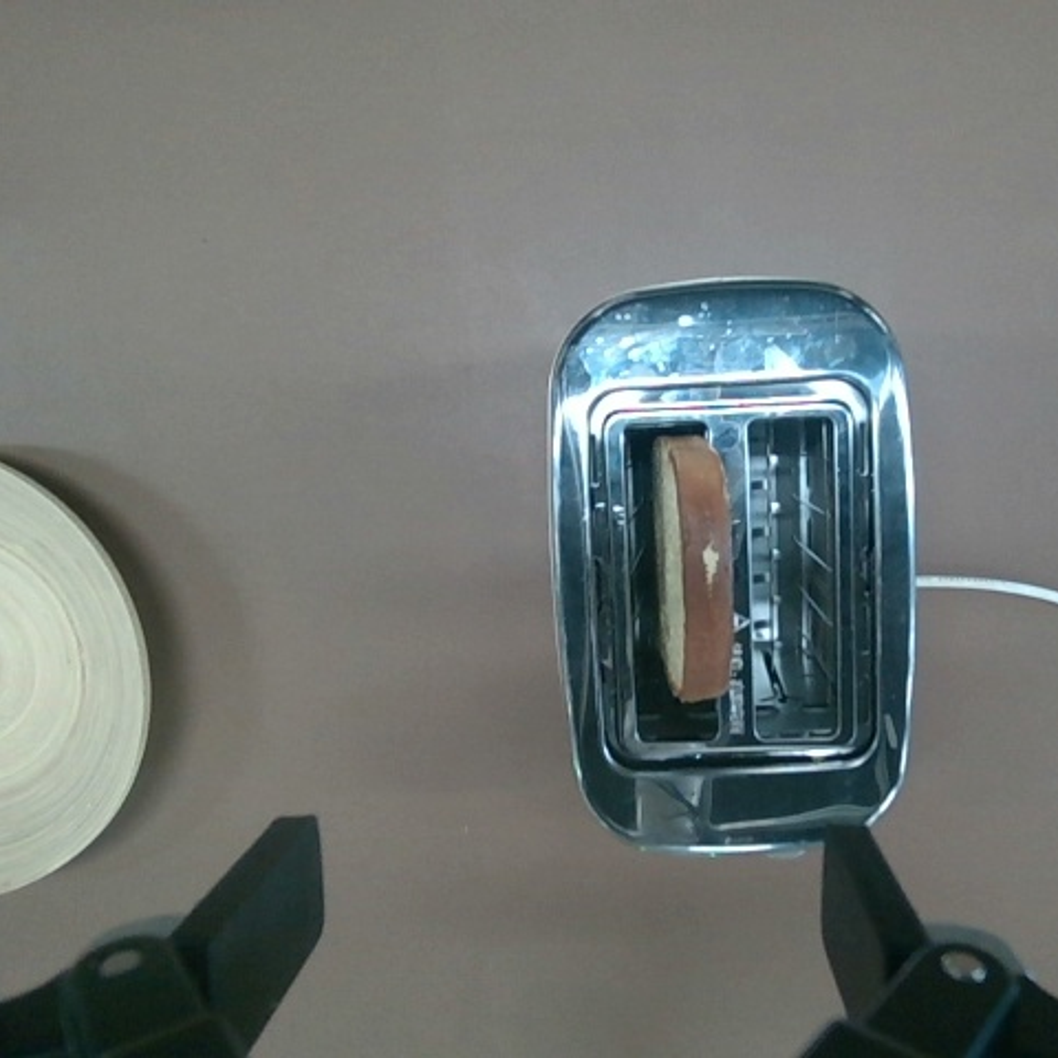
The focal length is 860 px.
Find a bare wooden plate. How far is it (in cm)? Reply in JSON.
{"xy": [14, 675], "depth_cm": 56.0}
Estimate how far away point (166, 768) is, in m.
0.58
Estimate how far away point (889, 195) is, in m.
0.52
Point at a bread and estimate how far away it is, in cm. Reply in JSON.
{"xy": [695, 567], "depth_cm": 31.5}
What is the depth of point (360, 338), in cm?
54.1
